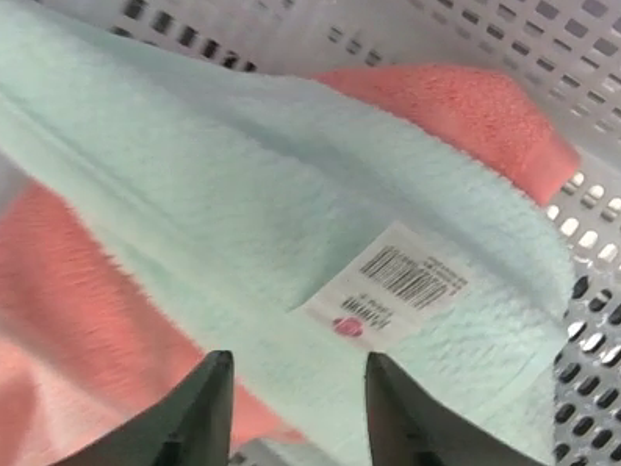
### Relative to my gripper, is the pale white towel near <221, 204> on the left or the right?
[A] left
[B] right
[A] left

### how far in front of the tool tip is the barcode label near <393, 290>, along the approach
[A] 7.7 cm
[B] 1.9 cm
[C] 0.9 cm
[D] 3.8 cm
[D] 3.8 cm

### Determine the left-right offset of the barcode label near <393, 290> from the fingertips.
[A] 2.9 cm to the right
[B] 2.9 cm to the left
[A] 2.9 cm to the right

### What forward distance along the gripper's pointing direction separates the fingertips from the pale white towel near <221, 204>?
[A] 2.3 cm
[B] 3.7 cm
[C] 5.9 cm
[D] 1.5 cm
[C] 5.9 cm

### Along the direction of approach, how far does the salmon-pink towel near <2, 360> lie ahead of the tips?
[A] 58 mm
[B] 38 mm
[B] 38 mm

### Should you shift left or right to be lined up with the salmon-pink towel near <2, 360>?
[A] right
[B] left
[B] left

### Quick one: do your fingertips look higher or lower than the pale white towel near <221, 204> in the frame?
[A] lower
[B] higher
[A] lower

